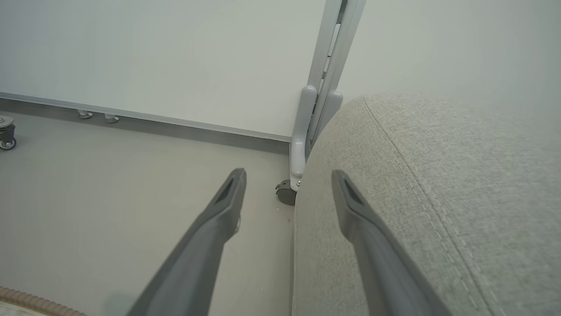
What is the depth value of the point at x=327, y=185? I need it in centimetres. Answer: 22.3 centimeters
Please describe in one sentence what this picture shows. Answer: Two dark gripper fingers extend over a pale floor, beside a rounded grey upholstered object and in front of a white panel on a wheeled frame.
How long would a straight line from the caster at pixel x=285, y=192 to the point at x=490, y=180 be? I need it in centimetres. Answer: 40.3 centimeters
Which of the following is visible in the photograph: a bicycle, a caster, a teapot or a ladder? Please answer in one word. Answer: Caster
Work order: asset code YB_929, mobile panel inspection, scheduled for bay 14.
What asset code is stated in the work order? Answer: The asset code stated in the work order is YB_929.
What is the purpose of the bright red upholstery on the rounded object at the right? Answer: The upholstery on the rounded object is not bright red; it is light grey.
